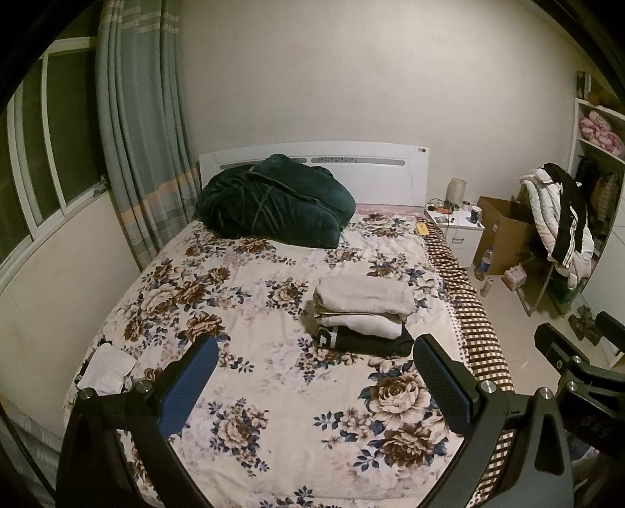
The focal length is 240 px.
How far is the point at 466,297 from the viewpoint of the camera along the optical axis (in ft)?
2.598

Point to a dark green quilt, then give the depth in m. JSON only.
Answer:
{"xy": [273, 201], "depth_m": 1.132}

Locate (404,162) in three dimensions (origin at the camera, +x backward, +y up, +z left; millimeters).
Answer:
(-1370, 675, -629)

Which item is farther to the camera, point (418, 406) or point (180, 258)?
point (180, 258)

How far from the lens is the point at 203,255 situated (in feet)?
3.620

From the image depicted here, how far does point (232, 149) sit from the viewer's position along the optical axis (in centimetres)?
145.6

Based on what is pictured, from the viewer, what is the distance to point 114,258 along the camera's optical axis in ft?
3.313

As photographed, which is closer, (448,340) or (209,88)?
(448,340)

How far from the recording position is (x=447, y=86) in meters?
1.011

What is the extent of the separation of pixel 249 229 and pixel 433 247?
3.101ft

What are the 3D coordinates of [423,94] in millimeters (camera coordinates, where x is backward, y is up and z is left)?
(-1090, 1080, -723)

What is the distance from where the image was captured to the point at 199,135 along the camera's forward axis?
141.3cm

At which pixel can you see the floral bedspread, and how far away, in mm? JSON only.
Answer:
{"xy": [273, 391], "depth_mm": 566}

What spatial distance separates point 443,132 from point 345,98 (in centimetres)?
68.3

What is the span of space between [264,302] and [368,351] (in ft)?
1.317

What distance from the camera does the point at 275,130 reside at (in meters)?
1.367

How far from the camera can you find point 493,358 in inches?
21.66

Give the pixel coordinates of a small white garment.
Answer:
(107,367)

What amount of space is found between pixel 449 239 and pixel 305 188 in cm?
101.2
